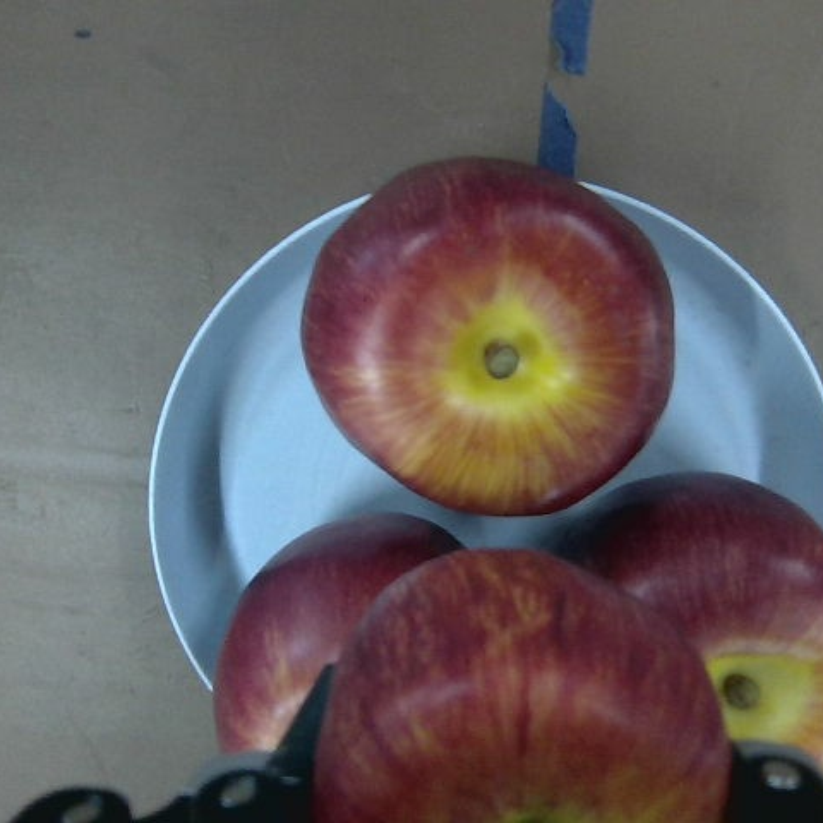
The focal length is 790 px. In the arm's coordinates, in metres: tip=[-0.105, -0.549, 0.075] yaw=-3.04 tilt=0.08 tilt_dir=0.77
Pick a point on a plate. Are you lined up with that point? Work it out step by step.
Plate: pixel (252, 463)
Spot straight below the gripper: (492, 574)
Offset right in the picture ~ -0.067 m
Offset up in the picture ~ 0.035 m
Picture right, in the arm's axes = (cos(yaw), sin(yaw)) = (cos(-3.04), sin(-3.04)) = (-0.995, -0.101)
Picture up, in the arm's axes = (-sin(yaw), cos(yaw)) = (0.101, -0.995)
Move = offset right * picture right + offset up * picture up = -0.067 * (-0.995, -0.101) + 0.035 * (0.101, -0.995) = (0.070, -0.028) m
Target = tip + move = (-0.105, -0.549) + (0.070, -0.028) = (-0.035, -0.577) m
Distance to move = sqrt(0.070**2 + (-0.028)**2) = 0.075 m
Lined up (within 0.02 m)? 0.075 >= 0.02, so no
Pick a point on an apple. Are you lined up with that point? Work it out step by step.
Apple: pixel (489, 316)
Spot straight below the gripper: (492, 574)
Offset right in the picture ~ 0.000 m
Offset up in the picture ~ 0.077 m
Picture right, in the arm's axes = (cos(yaw), sin(yaw)) = (cos(-3.04), sin(-3.04)) = (-0.995, -0.101)
Picture up, in the arm's axes = (-sin(yaw), cos(yaw)) = (0.101, -0.995)
Move = offset right * picture right + offset up * picture up = 0.000 * (-0.995, -0.101) + 0.077 * (0.101, -0.995) = (0.008, -0.077) m
Target = tip + move = (-0.105, -0.549) + (0.008, -0.077) = (-0.097, -0.626) m
Distance to move = sqrt(0.008**2 + (-0.077)**2) = 0.077 m
Lined up (within 0.02 m)? 0.077 >= 0.02, so no
